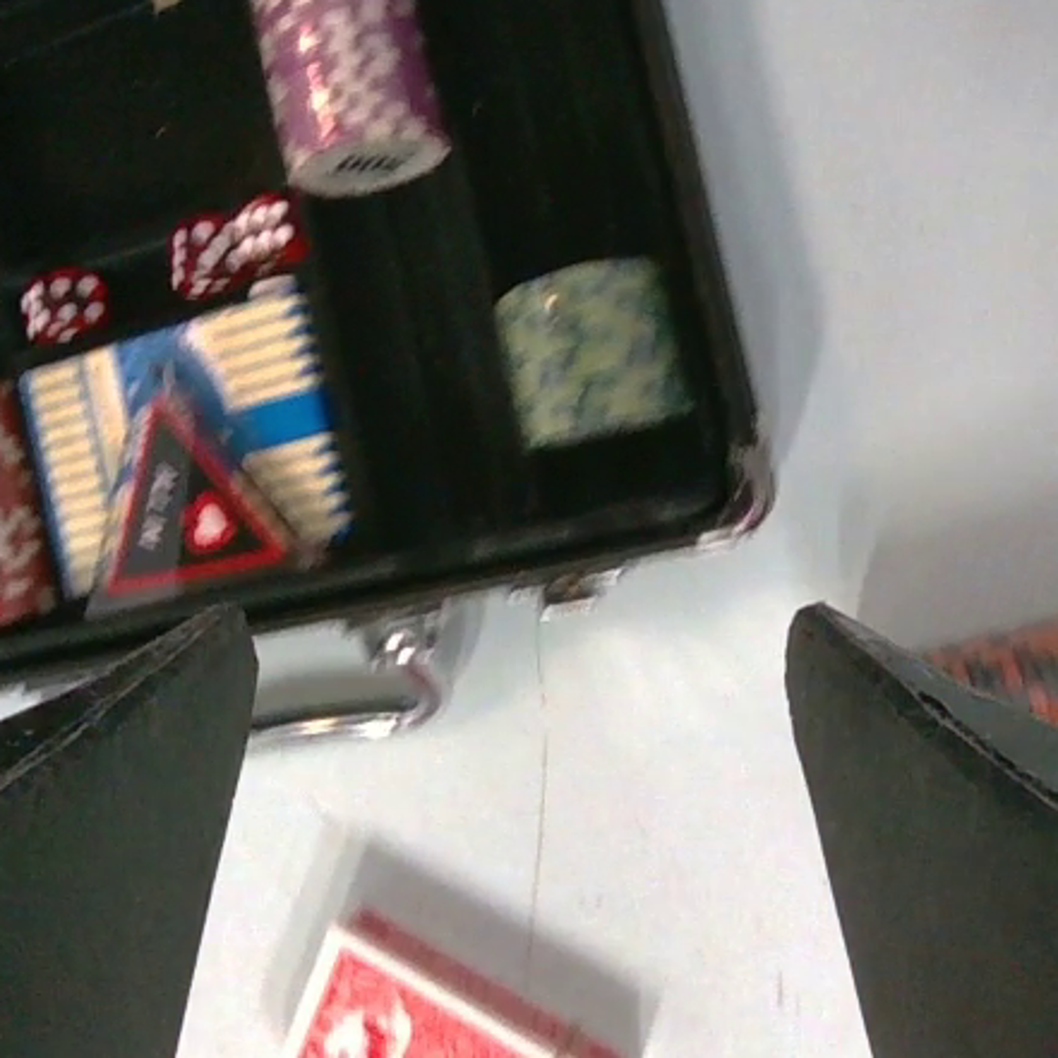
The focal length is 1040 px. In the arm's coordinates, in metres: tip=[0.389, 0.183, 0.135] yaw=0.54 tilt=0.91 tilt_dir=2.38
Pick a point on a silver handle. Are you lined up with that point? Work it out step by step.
Silver handle: at (401, 639)
Spot straight below the gripper: (676, 563)
Offset right in the image ≈ -0.064 m
Offset up in the image ≈ -0.019 m
Image right, in the arm's axes = (cos(yaw), sin(yaw)) = (cos(0.54), sin(0.54)) = (0.858, 0.514)
Image up, in the arm's axes = (-sin(yaw), cos(yaw)) = (-0.514, 0.858)
Move = offset right · image right + offset up · image up = -0.064 · (0.858, 0.514) + (-0.019) · (-0.514, 0.858) = (-0.045, -0.049) m
New position = tip + move = (0.389, 0.183) + (-0.045, -0.049) = (0.344, 0.134) m
Length of the move = √((-0.045)² + (-0.049)²) = 0.067 m
Lined up (within 0.02 m)? 0.067 ≥ 0.02, so no
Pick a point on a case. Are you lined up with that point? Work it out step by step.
Case: at (82, 27)
Spot straight below the gripper: (676, 563)
Offset right in the image ≈ -0.160 m
Offset up in the image ≈ 0.149 m
Image right, in the arm's axes = (cos(yaw), sin(yaw)) = (cos(0.54), sin(0.54)) = (0.858, 0.514)
Image up, in the arm's axes = (-sin(yaw), cos(yaw)) = (-0.514, 0.858)
Move = offset right · image right + offset up · image up = -0.160 · (0.858, 0.514) + 0.149 · (-0.514, 0.858) = (-0.214, 0.046) m
New position = tip + move = (0.389, 0.183) + (-0.214, 0.046) = (0.175, 0.229) m
Length of the move = √((-0.214)² + 0.046²) = 0.219 m
Lined up (within 0.02 m)? 0.219 ≥ 0.02, so no
